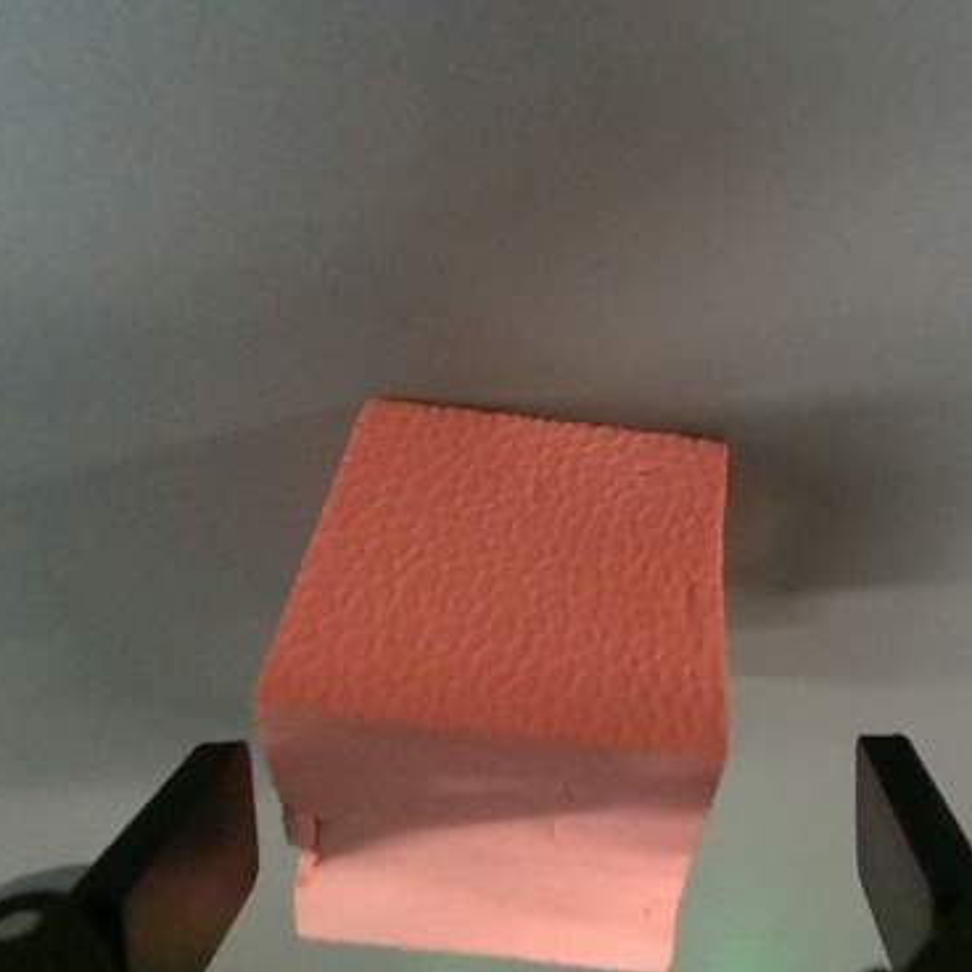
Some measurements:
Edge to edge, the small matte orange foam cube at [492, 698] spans 5.9 cm.
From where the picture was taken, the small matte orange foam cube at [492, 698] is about 12.9 cm away.
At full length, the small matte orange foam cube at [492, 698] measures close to 8.3 cm.
